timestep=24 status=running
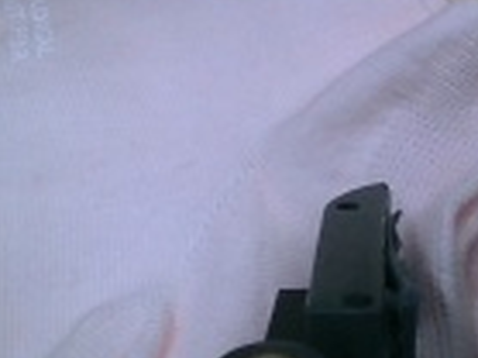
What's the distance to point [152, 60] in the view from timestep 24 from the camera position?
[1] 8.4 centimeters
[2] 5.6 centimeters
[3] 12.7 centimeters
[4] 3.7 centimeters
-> 3
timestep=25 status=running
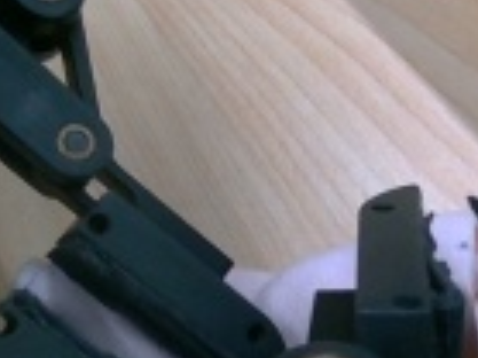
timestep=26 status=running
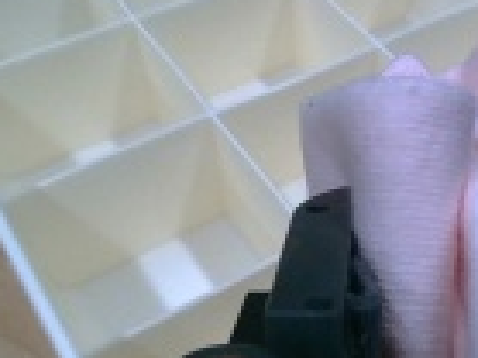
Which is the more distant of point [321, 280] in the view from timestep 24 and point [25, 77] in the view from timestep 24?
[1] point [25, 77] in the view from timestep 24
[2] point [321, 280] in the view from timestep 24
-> 1
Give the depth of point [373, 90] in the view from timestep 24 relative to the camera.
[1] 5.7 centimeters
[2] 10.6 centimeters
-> 2
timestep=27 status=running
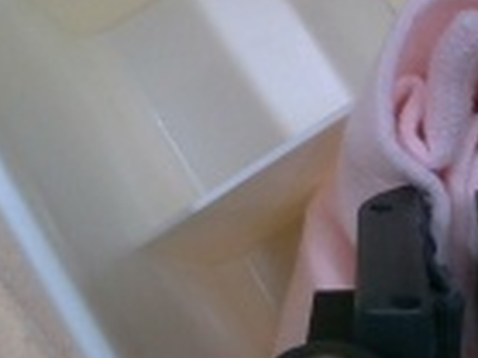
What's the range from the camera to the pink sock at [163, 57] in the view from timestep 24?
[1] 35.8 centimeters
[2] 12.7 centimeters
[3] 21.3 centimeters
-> 2
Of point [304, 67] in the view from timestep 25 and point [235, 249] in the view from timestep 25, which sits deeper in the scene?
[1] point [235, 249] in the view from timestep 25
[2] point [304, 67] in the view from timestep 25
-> 2
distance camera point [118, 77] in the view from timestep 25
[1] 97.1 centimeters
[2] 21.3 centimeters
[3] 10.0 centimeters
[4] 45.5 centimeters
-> 2
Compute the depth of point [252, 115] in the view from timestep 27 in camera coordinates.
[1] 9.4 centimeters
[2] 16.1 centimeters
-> 2
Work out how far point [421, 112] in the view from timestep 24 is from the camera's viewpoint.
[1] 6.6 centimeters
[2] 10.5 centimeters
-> 2
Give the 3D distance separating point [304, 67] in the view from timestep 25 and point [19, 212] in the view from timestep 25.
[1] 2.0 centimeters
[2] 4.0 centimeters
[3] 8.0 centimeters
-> 3
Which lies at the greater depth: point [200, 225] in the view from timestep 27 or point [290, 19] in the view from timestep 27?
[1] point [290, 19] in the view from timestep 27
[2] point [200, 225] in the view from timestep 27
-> 1
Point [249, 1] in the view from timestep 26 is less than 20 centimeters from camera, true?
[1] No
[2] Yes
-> 1
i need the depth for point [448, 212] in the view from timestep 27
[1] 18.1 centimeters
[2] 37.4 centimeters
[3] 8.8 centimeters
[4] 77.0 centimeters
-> 3
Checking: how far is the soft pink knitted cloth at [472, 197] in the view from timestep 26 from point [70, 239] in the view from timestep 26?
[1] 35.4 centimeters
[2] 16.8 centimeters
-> 2
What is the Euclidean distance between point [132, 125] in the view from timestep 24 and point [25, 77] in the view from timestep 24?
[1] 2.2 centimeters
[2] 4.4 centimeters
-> 1
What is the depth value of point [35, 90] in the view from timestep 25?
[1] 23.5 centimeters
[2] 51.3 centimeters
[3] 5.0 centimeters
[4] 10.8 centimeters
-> 4
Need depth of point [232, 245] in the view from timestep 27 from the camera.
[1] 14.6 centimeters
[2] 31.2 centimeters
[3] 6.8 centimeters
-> 1
